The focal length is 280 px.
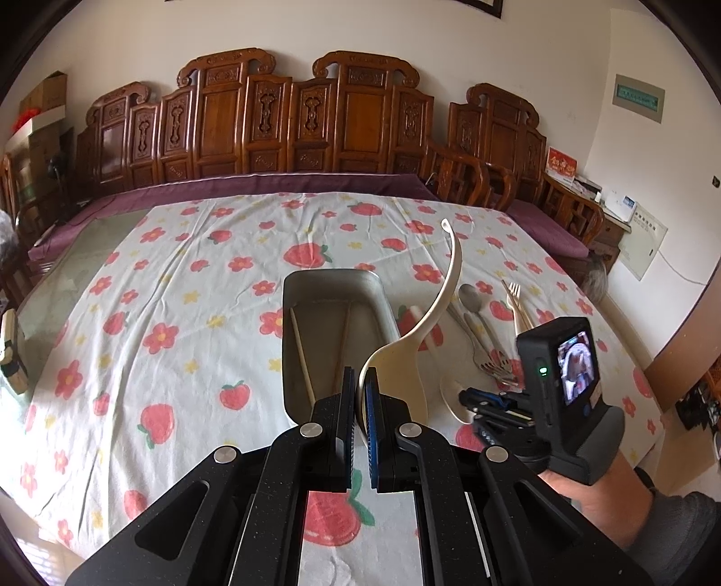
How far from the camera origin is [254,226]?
52.8cm

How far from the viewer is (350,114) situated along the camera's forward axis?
108.7 centimetres

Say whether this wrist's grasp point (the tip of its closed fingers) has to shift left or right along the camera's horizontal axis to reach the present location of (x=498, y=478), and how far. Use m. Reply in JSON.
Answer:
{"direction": "right", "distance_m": 0.036}

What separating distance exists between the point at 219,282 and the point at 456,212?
0.632 meters

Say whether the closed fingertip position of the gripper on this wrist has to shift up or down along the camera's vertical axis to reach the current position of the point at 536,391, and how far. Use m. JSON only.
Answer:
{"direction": "down", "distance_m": 0.022}

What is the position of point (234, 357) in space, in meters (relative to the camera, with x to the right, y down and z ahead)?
(-0.149, 0.060, 0.301)

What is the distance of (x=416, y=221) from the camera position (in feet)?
2.045

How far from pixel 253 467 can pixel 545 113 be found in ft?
6.693

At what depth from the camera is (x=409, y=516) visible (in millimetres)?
195

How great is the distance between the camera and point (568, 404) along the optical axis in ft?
0.447

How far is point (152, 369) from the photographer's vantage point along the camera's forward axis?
26.4 centimetres

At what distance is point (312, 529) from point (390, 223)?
1.871 ft

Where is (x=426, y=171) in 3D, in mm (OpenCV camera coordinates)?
(328, -667, 1230)

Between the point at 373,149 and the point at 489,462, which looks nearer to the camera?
the point at 489,462

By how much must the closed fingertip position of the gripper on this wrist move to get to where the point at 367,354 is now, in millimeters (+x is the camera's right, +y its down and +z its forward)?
(10, 22, 199)

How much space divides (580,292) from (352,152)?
1.128 meters

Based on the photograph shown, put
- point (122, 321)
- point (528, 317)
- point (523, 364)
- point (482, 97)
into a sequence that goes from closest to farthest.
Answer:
point (523, 364)
point (122, 321)
point (528, 317)
point (482, 97)

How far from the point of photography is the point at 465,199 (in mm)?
948

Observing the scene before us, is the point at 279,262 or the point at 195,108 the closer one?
the point at 279,262

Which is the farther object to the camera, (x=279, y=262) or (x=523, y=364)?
(x=279, y=262)

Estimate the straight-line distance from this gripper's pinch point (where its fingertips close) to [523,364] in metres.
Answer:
0.118

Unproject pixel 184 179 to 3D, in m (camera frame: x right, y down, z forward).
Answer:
(-0.892, -0.647, 1.089)

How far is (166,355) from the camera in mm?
284

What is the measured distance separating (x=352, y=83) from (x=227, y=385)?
1.362 m

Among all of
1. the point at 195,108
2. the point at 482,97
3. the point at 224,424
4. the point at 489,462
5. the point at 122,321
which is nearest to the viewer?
the point at 489,462

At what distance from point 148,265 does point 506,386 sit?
61.7 cm

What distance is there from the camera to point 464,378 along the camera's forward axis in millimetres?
317
